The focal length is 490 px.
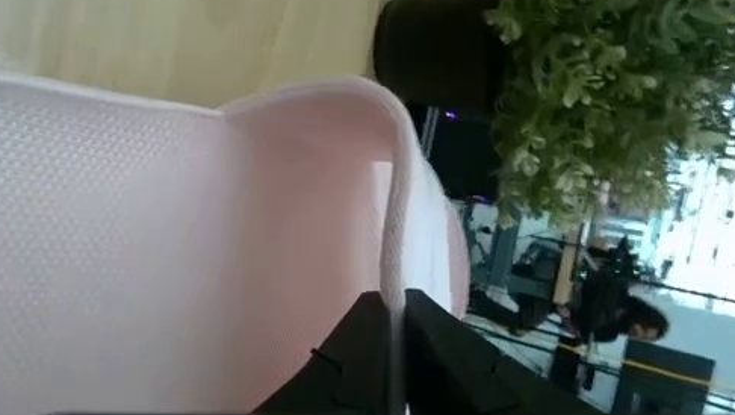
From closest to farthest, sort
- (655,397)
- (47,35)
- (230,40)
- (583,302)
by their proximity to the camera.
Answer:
1. (47,35)
2. (230,40)
3. (655,397)
4. (583,302)

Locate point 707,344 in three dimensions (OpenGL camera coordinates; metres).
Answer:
(1.741, -0.704, -2.544)

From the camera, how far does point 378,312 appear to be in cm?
9.2

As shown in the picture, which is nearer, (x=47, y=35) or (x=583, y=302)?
(x=47, y=35)

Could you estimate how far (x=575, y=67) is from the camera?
0.732ft

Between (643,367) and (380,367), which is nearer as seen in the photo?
(380,367)

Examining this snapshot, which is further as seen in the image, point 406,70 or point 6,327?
point 406,70

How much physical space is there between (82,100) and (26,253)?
4.0cm

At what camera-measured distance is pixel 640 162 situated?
0.240m

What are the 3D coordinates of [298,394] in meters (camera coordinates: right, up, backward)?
(-0.009, -0.024, -0.061)

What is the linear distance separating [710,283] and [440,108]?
2961 mm

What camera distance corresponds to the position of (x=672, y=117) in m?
0.228

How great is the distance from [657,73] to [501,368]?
202 mm

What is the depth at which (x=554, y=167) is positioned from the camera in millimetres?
243

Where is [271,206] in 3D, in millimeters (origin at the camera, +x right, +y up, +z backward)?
(-32, 0, -159)

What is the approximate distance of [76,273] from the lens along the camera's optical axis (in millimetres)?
125

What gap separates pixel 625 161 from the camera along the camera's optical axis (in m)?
0.241

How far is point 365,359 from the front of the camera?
7.2 centimetres

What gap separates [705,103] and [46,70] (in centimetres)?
25.4

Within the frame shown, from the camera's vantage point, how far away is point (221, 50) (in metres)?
0.154

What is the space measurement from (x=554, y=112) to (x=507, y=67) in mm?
40

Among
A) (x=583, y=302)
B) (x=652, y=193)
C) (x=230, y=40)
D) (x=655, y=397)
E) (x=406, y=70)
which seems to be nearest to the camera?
(x=230, y=40)
